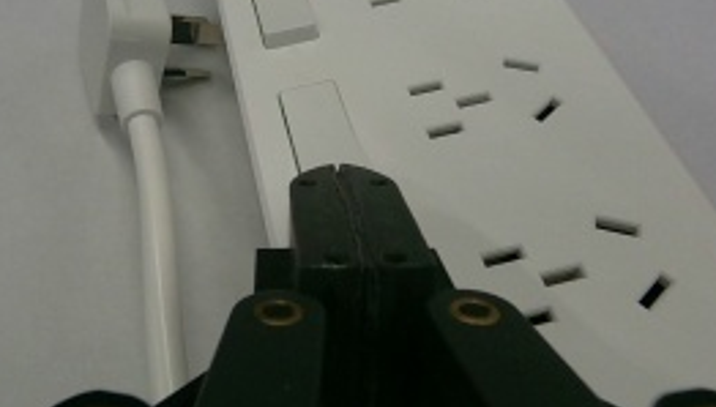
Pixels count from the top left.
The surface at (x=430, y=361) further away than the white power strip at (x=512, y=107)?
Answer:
No
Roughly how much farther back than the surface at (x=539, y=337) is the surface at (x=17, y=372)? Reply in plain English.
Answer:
Taking the surface at (x=539, y=337) as the reference, the surface at (x=17, y=372) is farther away by 2.2 in.
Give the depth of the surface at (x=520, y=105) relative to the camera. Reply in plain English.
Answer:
The surface at (x=520, y=105) sits 5.4 in from the camera.
